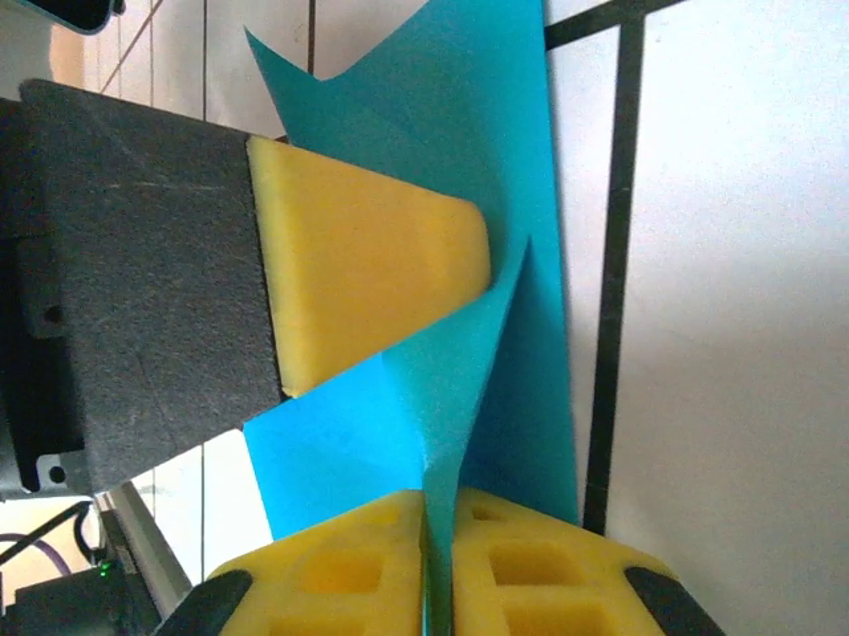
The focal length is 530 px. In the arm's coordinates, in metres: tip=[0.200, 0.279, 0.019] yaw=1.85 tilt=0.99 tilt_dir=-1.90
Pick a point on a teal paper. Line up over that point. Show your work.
Teal paper: at (441, 111)
Spot straight below the gripper: (482, 503)
Error right in the picture ≈ -0.005 m
Error up in the picture ≈ 0.077 m
Picture right, in the arm's axes = (cos(yaw), sin(yaw)) = (cos(1.85), sin(1.85)) = (-0.276, 0.961)
Picture up, in the arm's axes = (-sin(yaw), cos(yaw)) = (-0.961, -0.276)
Move = error right × picture right + error up × picture up = -0.005 × (-0.276, 0.961) + 0.077 × (-0.961, -0.276) = (-0.073, -0.026) m
New position = tip + move = (0.200, 0.279) + (-0.073, -0.026) = (0.127, 0.253) m
Length of the move = √((-0.073)² + (-0.026)²) = 0.077 m
Lined up before moving (within 0.02 m)? 0.077 ≥ 0.02, so no
